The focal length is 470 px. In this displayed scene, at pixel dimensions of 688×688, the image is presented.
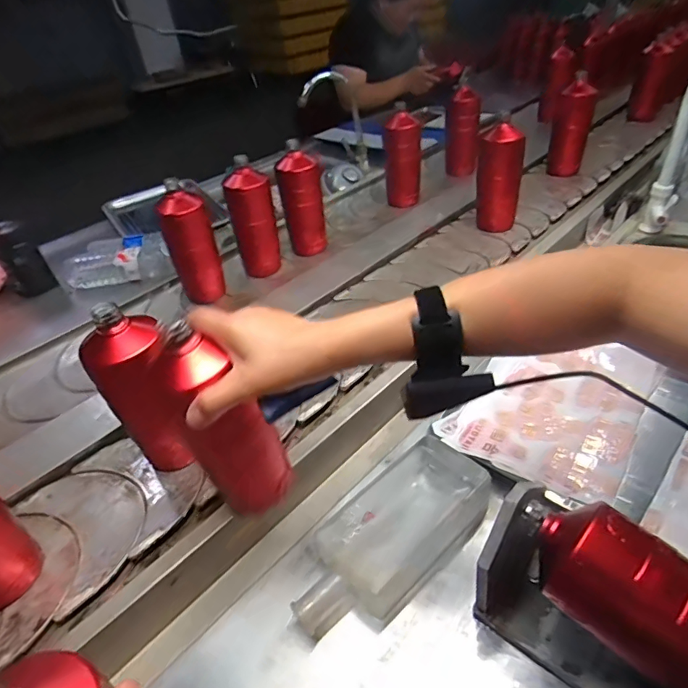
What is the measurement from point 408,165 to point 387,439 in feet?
2.110

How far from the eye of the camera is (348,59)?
2.014 metres

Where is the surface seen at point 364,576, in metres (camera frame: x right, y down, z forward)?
(0.019, 0.209, 0.427)

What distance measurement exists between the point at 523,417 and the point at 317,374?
340 millimetres

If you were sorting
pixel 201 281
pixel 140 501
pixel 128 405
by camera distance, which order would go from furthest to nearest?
pixel 201 281 > pixel 140 501 > pixel 128 405

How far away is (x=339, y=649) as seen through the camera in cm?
43.1

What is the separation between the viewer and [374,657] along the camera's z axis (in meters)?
0.414

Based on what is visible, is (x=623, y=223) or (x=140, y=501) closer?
(x=140, y=501)

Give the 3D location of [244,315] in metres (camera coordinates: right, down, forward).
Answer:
(-0.081, -0.023, 0.386)

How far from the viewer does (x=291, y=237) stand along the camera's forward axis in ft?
3.162

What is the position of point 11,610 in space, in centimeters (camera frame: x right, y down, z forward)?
(-32.1, 25.8, 45.8)

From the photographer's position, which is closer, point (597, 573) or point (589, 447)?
point (597, 573)

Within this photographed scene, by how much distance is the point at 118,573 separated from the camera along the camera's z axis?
473 millimetres

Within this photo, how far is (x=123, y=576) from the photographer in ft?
1.555

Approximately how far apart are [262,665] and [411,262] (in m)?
0.669

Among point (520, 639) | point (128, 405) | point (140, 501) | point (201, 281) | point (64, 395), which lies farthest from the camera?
point (201, 281)

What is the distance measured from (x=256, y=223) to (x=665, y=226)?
2.599 feet

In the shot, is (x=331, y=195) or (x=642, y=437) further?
(x=331, y=195)

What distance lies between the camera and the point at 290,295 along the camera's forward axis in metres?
0.900

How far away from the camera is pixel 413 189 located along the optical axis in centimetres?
106.9

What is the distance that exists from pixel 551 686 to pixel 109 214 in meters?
1.311

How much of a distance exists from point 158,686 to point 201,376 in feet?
0.908

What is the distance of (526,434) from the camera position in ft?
1.875
